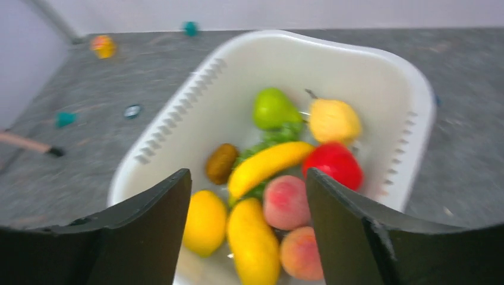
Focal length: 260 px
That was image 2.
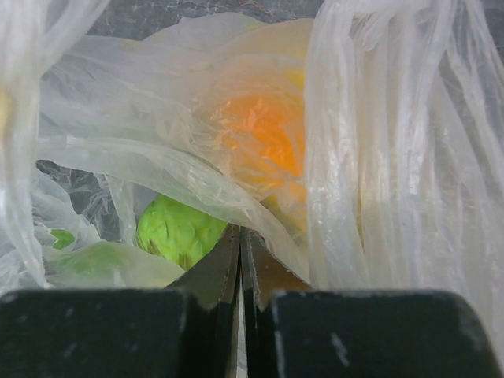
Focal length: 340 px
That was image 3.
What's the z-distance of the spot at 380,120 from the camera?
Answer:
roughly 15.1 centimetres
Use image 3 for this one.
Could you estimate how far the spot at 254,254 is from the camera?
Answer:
roughly 10.2 centimetres
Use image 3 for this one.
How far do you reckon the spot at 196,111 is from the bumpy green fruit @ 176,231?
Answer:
roughly 6.8 centimetres
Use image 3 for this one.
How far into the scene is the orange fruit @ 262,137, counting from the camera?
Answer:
roughly 16.4 centimetres
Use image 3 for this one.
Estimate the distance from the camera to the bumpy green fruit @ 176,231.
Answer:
roughly 18.8 centimetres
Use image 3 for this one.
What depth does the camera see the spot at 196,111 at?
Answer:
roughly 16.5 centimetres
